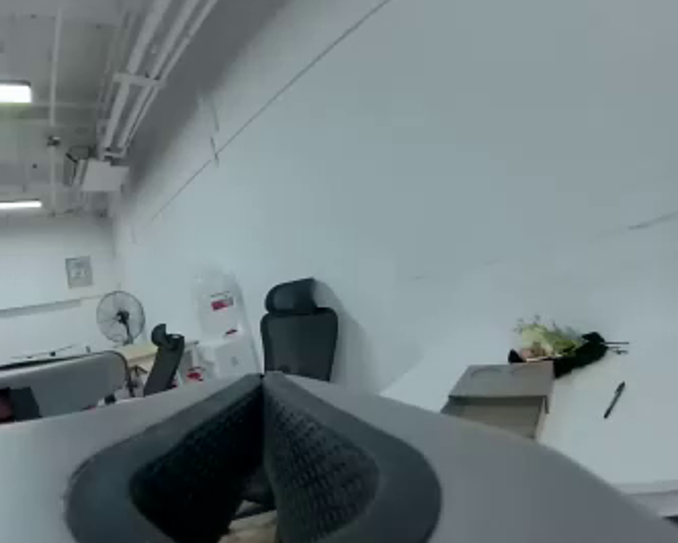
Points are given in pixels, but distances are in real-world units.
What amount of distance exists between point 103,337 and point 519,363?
5903 millimetres

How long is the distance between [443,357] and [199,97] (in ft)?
8.066

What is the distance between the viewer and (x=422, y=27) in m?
0.993

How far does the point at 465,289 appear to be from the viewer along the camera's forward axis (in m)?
1.135

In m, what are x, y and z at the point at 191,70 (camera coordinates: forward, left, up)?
(2.089, 1.213, 1.731)

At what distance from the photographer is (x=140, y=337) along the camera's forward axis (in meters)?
4.030

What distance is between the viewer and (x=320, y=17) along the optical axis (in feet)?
4.086

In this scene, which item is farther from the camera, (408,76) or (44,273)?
(44,273)

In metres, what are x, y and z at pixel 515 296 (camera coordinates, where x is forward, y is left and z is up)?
(1.029, -0.593, -0.093)

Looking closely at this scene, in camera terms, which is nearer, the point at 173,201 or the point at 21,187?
the point at 173,201

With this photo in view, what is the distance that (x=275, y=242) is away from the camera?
1754 mm

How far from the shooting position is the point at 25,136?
2288 mm

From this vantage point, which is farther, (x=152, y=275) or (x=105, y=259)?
(x=105, y=259)

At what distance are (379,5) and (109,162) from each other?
10.803 feet

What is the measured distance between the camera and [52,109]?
1.690 meters

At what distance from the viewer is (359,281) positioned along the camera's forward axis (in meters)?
1.431

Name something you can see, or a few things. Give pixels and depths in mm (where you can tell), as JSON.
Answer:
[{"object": "black office chair", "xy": [300, 328], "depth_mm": 1566}, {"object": "brown cardboard box", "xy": [504, 398], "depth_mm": 729}, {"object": "slim black pen", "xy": [613, 404]}]

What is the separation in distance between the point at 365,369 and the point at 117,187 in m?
3.964
